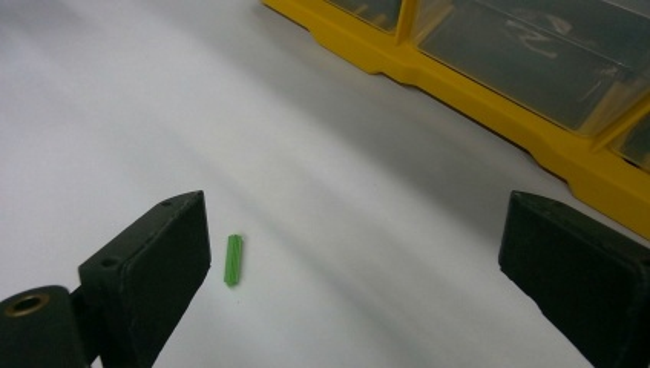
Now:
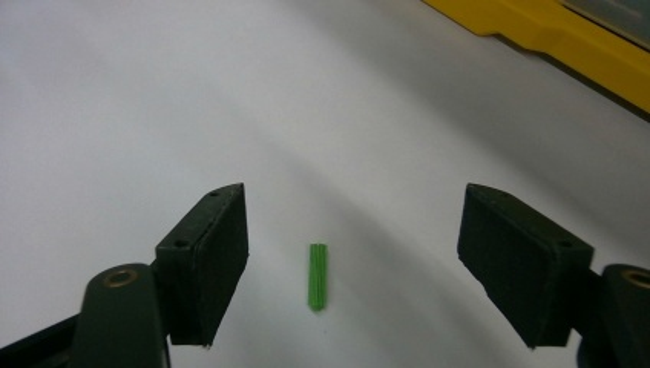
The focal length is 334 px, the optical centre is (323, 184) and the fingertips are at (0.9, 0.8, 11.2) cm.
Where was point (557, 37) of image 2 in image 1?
[416, 74]
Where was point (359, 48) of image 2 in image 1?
[277, 87]
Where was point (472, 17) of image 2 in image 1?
[361, 60]
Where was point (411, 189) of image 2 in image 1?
[315, 194]
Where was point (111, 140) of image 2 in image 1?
[72, 167]
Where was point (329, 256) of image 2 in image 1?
[244, 244]
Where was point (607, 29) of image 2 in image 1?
[448, 67]
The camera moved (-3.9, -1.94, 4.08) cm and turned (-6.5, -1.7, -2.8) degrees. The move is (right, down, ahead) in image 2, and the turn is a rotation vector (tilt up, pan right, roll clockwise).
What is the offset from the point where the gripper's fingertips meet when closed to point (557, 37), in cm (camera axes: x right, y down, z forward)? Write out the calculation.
Match in image 1: (416, 74)
Lens distortion: small
With the camera's turn undone = (416, 74) rotated by (6.5, 1.7, 2.8) degrees = (438, 34)
Shift in x = 438 - 557 = -119 px
Pixels from centre = 438 - 323 = 115 px
Depth = (focal length * move right - pixels from centre * move ahead) / shift = (334 * (-3.9) - 115 * 4.08) / (-119) = (-1302.6 - 469.2) / (-119) = -1771.8 / (-119) = 14.9 cm
Right of the camera ≈ 10.6 cm
Down from the camera ≈ -6.7 cm
From the fingertips = (right, down, depth) - fingertips = (10.6, -6.7, 14.9) - (0.9, 0.8, 11.2) = (9.7, -7.5, 3.7) cm
Is that point where the fingertips would close? no
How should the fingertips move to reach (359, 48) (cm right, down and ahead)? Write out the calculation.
Match in image 1: (277, 87)
Lens distortion: small
With the camera's turn undone = (277, 87) rotated by (6.5, 1.7, 2.8) degrees = (291, 43)
Shift in x = 291 - 359 = -68 px
Pixels from centre = 291 - 323 = -32 px
Depth = (focal length * move right - pixels from centre * move ahead) / shift = (334 * (-3.9) - (-32) * 4.08) / (-68) = (-1302.6 - (-130.56)) / (-68) = -1172.04 / (-68) = 17.2 cm
Right of the camera = (x - centre x) * depth / focal length = (359 - 323) * 17.2 / 334 = 1.9 cm
Down from the camera = (y - centre y) * depth / focal length = (48 - 184) * 17.2 / 334 = -7.0 cm
From the fingertips = (right, down, depth) - fingertips = (1.9, -7.0, 17.2) - (0.9, 0.8, 11.2) = (1.0, -7.8, 6.0) cm
Is that point where the fingertips would close? no
